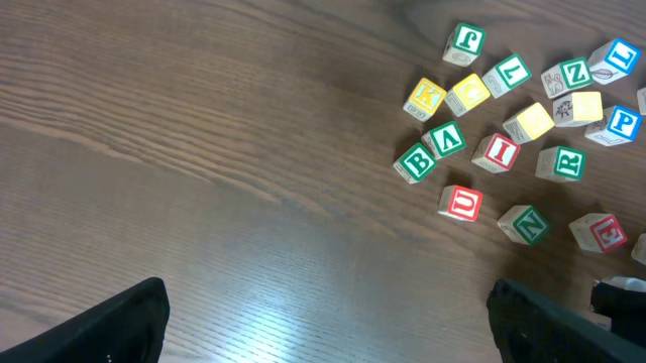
The camera depth at the spot at (149, 219) is 360 mm.
In camera coordinates, the spot at (261, 335) has a depth of 350 mm.
The camera depth at the spot at (25, 154) is 366 mm.
From the camera, the spot at (281, 348) is more distant than the spot at (160, 341) by 255 mm.
The spot at (318, 252) is at a depth of 357 mm.
The spot at (346, 117) is at a depth of 369 mm.
